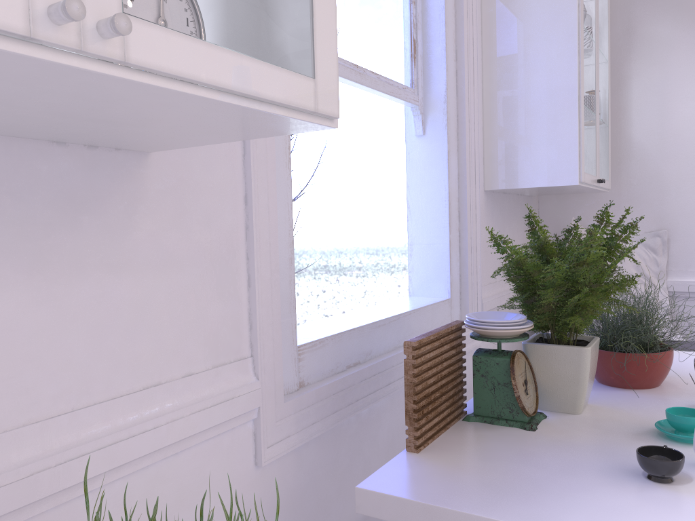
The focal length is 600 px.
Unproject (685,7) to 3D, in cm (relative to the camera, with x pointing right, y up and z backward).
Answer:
(166, 125, -297)

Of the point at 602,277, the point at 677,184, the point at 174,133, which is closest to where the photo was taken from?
the point at 174,133

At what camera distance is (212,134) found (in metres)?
0.87

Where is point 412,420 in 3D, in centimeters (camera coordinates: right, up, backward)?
(14, -34, -126)

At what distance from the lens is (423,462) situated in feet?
3.96

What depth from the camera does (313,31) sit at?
78 cm

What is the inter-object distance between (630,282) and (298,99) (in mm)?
1018

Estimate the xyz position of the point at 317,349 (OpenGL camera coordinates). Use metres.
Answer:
(-0.08, -0.23, -1.56)

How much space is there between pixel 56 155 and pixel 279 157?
0.60 metres

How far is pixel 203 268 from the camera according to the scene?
45.7 inches

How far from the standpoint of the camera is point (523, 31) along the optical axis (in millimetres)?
2457

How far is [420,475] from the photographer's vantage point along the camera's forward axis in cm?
114

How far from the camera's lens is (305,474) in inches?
57.3

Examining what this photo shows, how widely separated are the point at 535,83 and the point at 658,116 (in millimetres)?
1020

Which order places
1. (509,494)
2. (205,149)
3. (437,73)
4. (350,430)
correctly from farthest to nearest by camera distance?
1. (437,73)
2. (350,430)
3. (205,149)
4. (509,494)

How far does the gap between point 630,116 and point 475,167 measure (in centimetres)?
121

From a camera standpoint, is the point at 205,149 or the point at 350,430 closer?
the point at 205,149

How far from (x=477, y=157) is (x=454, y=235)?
0.35m

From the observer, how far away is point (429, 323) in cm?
218

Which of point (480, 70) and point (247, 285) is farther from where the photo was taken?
point (480, 70)

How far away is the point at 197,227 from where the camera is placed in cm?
115

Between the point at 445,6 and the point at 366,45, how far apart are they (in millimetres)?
502

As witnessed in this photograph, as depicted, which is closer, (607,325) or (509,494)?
(509,494)
